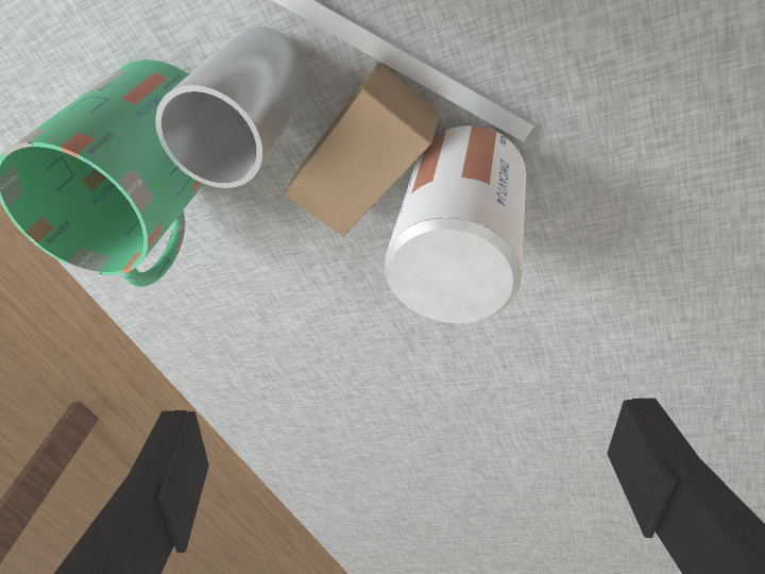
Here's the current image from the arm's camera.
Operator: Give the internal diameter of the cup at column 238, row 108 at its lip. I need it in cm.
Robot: 5.3 centimeters.
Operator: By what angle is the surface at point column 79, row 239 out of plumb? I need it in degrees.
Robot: 0°.
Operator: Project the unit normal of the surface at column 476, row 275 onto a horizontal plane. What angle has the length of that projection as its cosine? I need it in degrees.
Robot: 90°.
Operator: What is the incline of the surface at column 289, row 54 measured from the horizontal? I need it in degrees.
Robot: 89°.
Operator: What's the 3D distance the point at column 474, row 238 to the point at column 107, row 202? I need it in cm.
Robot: 26.2 centimeters.
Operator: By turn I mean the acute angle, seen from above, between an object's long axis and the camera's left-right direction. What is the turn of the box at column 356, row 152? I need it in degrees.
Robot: 54°.
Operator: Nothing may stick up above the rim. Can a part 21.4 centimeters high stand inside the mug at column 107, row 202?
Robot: No.
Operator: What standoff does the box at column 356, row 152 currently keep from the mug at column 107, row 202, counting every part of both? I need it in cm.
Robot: 5.5 centimeters.
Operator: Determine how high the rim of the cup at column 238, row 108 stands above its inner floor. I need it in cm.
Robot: 8.7 centimeters.
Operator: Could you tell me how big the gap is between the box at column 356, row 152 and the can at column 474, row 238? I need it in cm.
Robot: 0.6 centimeters.
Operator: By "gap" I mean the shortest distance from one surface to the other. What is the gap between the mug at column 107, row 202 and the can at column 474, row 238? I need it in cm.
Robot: 13.5 centimeters.
